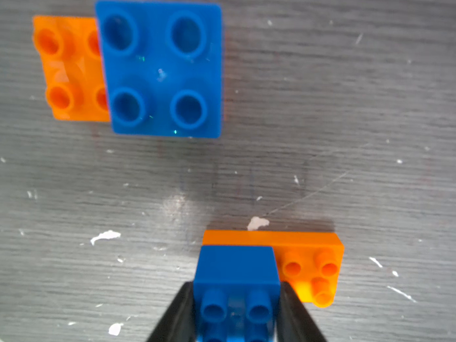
Question: From the wrist camera, does the blue square at (158, 38) show up left or right of the gripper? Format: JSON
Answer: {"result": "left"}

Question: Gripper-to-free blue brick at (237, 282) alignment offset, please. (Unit: inches) Format: JSON Count right and up as positive.
Answer: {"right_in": -0.1, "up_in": 0.6}

Question: Checking: how far is the free blue brick at (237, 282) from my camera right now? (Unit: inches) Format: JSON
Answer: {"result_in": 3.3}

